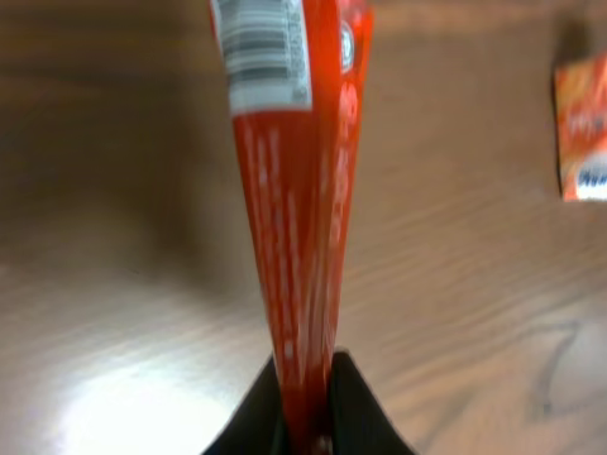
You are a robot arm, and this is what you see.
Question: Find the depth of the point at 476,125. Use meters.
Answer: 0.212 meters

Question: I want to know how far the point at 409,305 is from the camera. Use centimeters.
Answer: 20.1 centimeters

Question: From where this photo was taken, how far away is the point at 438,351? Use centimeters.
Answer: 20.9 centimeters

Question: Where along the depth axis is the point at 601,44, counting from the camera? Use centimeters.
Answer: 24.6 centimeters

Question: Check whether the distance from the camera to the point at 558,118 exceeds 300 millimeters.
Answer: No

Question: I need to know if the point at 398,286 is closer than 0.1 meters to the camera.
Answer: No

